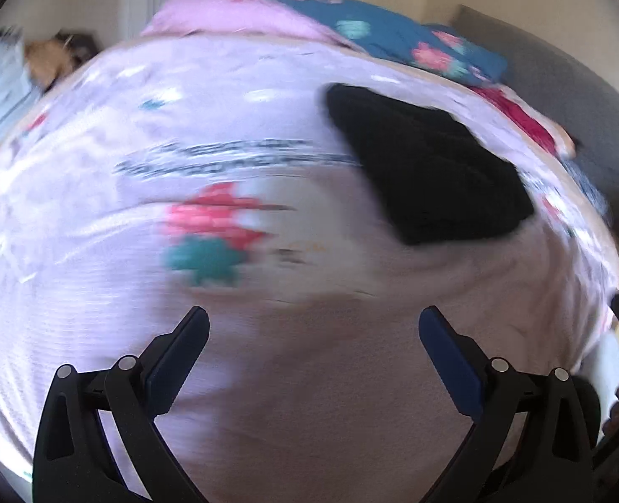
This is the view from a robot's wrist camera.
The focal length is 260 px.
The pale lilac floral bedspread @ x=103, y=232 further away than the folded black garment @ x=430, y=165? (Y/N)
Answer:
N
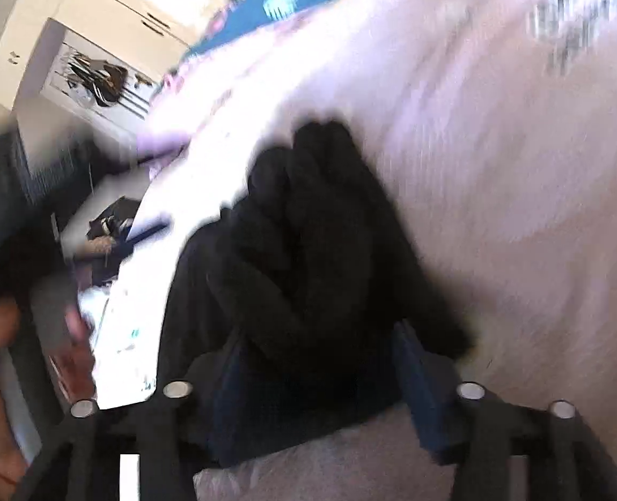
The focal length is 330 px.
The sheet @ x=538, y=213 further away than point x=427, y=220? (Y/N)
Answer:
N
